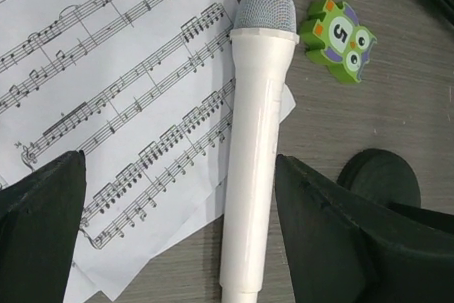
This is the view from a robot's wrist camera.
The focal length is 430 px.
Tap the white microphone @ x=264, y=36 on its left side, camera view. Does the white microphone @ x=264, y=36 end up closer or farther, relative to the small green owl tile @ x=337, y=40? closer
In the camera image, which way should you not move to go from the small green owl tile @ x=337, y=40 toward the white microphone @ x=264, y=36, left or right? right
